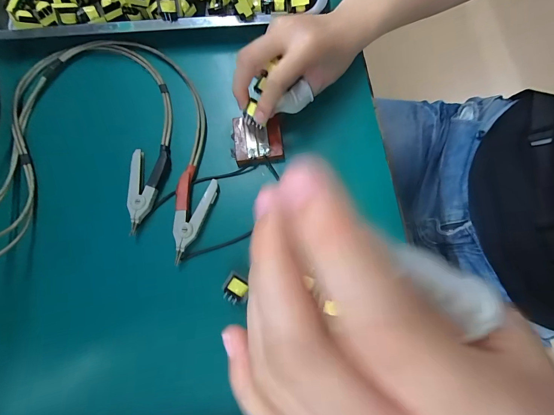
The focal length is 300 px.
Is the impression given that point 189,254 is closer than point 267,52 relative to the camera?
No

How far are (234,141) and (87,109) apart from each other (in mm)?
179

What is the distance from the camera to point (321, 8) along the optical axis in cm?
32.5

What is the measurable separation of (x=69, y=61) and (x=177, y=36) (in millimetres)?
128

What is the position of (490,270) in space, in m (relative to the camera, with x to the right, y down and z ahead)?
(0.263, 0.078, 0.368)

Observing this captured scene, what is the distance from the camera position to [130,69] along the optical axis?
341 mm

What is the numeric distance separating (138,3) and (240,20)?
0.372 ft

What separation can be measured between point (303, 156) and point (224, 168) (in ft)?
0.273

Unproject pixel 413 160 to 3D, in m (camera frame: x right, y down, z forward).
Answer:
(0.200, -0.069, 0.438)

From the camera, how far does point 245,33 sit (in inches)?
12.95

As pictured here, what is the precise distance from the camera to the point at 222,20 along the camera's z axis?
1.062ft

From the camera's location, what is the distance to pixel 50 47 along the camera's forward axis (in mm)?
333

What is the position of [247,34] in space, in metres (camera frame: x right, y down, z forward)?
(-0.033, -0.192, 0.330)

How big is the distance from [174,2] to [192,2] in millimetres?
27

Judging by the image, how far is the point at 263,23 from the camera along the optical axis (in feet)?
1.060

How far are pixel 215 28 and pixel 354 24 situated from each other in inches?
5.85

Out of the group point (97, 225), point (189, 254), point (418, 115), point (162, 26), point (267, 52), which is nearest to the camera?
point (267, 52)

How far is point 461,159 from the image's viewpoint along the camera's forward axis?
38.8 cm

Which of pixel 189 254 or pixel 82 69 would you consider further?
pixel 82 69

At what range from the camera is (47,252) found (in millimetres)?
342

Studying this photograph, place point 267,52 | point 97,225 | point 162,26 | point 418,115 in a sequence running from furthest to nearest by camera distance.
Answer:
point 418,115, point 97,225, point 162,26, point 267,52

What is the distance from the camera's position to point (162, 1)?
0.313 meters

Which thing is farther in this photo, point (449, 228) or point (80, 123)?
point (449, 228)
